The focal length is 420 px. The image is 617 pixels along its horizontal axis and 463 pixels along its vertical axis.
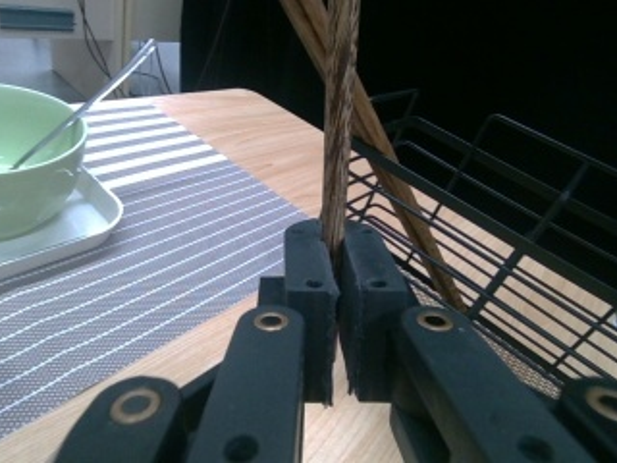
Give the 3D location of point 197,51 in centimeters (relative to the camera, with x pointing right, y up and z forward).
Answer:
(-36.8, 59.8, 136.5)

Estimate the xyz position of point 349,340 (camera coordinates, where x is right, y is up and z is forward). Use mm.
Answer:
(8, -22, 84)

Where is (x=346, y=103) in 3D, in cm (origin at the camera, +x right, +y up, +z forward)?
(0.8, 2.7, 8.9)

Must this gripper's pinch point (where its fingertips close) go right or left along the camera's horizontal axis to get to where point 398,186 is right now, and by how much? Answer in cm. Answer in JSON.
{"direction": "right", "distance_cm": 4.3}

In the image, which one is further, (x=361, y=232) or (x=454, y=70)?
(x=454, y=70)

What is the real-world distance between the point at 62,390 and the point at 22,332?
4.4 centimetres

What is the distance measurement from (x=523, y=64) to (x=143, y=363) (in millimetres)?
781

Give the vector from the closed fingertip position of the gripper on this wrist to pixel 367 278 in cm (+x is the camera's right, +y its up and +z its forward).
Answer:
(0.8, -0.2, -3.3)

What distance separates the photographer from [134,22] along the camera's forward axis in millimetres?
1420

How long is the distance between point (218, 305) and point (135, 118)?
26.9 centimetres

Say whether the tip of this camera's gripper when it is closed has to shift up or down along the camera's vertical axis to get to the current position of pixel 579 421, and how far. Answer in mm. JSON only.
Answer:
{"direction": "down", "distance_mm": 18}

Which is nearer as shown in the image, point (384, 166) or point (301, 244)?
point (301, 244)

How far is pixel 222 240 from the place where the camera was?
1.063 feet

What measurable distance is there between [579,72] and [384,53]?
40.8cm

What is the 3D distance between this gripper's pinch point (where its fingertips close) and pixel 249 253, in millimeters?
214

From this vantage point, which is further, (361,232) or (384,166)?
(384,166)

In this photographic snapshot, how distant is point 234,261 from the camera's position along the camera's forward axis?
308mm

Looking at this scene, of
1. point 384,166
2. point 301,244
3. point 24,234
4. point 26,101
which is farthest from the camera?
point 26,101

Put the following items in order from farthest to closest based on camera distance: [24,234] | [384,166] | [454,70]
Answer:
[454,70] > [24,234] > [384,166]

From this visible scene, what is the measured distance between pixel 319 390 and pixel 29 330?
0.673 ft

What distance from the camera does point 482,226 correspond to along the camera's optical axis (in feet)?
0.641

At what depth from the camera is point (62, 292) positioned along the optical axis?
0.794 feet

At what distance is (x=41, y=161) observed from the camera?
11.10 inches

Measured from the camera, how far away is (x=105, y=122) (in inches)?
16.22

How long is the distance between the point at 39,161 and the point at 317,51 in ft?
0.713

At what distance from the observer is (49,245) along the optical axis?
26.3 cm

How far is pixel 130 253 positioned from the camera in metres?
0.284
